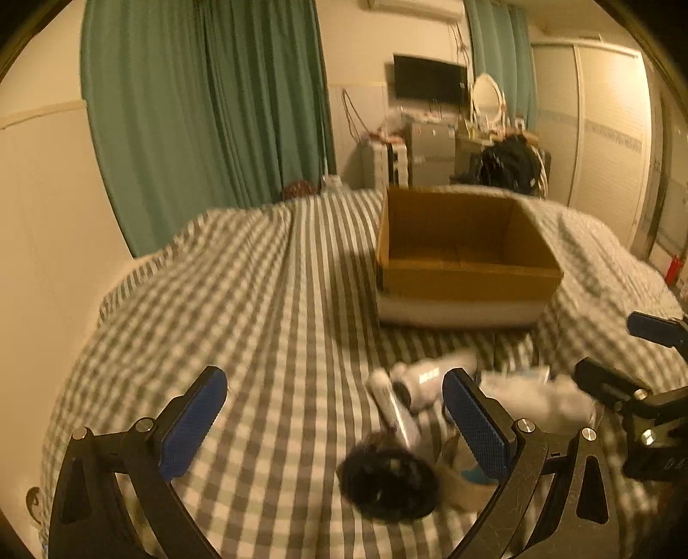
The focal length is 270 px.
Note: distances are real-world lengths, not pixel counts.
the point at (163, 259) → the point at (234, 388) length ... 280 mm.
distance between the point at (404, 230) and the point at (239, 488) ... 404 mm.
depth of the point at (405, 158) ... 1721 mm.
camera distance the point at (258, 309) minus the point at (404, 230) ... -117 mm.
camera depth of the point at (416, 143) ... 1694 mm.
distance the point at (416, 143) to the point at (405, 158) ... 168 mm.
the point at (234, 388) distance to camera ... 193 mm.
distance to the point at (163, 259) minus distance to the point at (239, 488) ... 228 mm.
